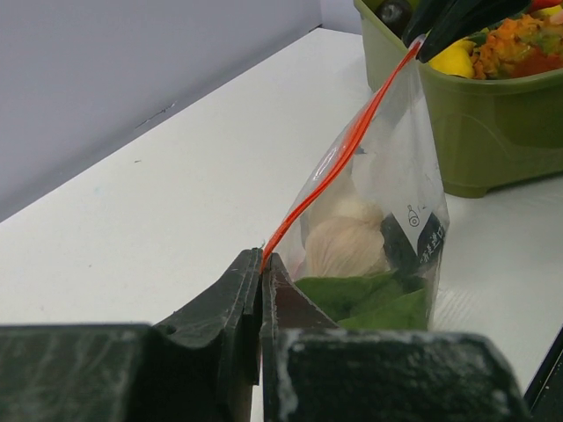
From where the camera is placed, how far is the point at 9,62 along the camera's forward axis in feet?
1.904

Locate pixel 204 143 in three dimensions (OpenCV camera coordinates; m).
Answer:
(-0.136, -0.119, 0.674)

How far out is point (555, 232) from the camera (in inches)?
16.76

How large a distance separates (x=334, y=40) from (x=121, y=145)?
52.5cm

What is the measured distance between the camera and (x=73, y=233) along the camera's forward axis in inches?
22.43

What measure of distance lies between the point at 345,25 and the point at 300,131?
1.494 ft

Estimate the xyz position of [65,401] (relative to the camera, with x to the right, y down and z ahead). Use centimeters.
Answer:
(-1.7, 1.5, 3.0)

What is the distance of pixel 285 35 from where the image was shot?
94.2 cm

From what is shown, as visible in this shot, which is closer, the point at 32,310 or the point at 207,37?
the point at 32,310

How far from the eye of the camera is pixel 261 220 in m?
0.519

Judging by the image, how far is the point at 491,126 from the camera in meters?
0.390

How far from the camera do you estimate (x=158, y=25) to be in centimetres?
71.7

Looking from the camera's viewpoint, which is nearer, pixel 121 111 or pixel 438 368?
pixel 438 368

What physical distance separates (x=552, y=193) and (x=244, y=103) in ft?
1.729

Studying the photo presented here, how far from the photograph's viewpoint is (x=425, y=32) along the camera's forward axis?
0.932 ft

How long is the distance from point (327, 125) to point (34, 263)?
0.497 metres

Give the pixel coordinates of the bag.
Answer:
[407, 193]

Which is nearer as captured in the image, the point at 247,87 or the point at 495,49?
the point at 495,49
